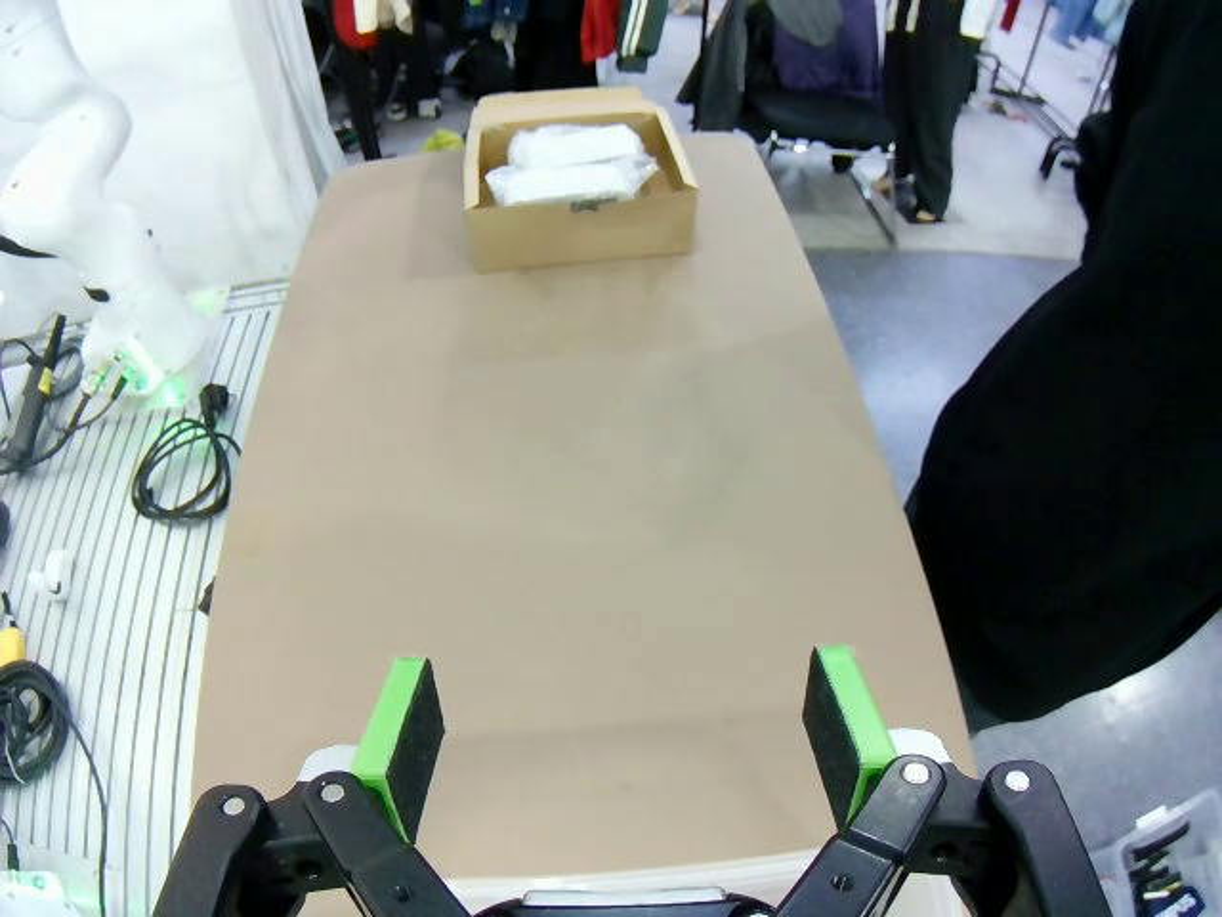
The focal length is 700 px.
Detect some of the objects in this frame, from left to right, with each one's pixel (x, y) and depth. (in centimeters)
black coiled cable: [212, 497]; 73.9 cm
white plastic-wrapped package: [550, 146]; 73.8 cm
white plastic-wrapped package: [621, 178]; 70.4 cm
open cardboard box: [661, 220]; 70.7 cm
black chair: [776, 117]; 193.0 cm

